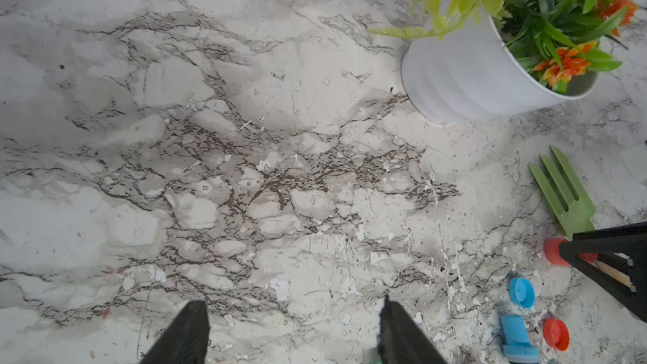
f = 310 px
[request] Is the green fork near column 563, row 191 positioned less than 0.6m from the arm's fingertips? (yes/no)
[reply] yes
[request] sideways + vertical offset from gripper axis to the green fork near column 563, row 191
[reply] 0.323m right, 0.133m down
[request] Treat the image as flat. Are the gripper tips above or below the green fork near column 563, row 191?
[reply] below
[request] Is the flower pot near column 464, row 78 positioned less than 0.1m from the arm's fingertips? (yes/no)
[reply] no
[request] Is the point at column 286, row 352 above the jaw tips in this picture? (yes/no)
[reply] no
